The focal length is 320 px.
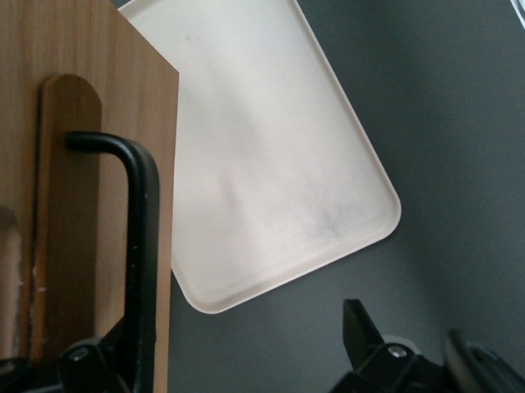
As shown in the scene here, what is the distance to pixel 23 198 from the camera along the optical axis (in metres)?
0.106

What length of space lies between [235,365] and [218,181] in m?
0.222

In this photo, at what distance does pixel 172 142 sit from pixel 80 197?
0.326 ft

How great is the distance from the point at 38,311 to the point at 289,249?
27.8 centimetres

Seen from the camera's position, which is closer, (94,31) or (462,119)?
(94,31)

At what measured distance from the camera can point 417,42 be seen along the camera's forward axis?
13.39 inches

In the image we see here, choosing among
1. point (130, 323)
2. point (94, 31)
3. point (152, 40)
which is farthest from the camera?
point (152, 40)

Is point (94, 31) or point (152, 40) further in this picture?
point (152, 40)

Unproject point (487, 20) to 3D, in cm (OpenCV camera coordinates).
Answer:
(23.2, -18.6, 33.0)

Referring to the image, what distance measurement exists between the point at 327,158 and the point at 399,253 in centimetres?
13.2

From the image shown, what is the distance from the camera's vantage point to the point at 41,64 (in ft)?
0.368

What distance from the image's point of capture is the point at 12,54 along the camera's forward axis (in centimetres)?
10.3

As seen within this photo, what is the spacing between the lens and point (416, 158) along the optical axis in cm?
34.3

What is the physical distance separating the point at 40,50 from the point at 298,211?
11.20 inches

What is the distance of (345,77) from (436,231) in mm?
198

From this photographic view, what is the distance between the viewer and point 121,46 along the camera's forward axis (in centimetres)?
16.0

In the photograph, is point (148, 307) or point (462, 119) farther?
point (462, 119)

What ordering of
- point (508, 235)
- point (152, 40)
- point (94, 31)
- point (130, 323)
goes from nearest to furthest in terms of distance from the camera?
point (130, 323), point (94, 31), point (508, 235), point (152, 40)

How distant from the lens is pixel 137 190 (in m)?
0.110

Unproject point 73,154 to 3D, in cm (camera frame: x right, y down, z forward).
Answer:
(-7.6, -1.7, 12.3)

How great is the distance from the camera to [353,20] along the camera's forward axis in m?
0.349

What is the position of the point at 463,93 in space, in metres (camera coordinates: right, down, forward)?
(0.211, -0.110, 0.335)

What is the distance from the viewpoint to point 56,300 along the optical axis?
11.4 centimetres
